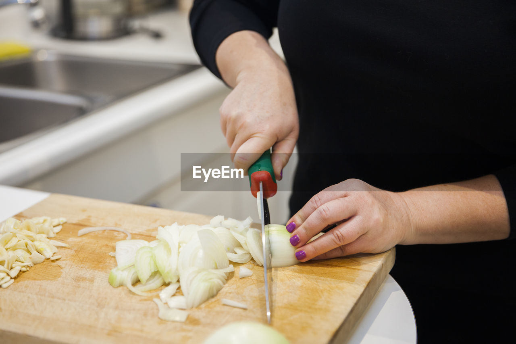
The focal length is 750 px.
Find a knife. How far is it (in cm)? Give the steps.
Position in the image: (261, 193)
Opposite edges: (263, 155), (270, 322)
Apparent size = sqrt((270 - 263)^2 + (322 - 155)^2) = 167 px
Actual size: about 21.5 cm
Depth = focal length * actual size / apparent size = 750 * 21.5 / 167 = 96.6 cm
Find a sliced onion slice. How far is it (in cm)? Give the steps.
Position in the image: (102, 228)
Opposite edges: (79, 230), (130, 233)
Apparent size = sqrt((130 - 79)^2 + (233 - 230)^2) = 51 px
Actual size: about 6.8 cm
Depth = focal length * actual size / apparent size = 750 * 6.8 / 51 = 100.0 cm
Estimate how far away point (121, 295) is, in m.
0.883
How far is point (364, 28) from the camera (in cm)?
97.8
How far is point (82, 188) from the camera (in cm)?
133.0
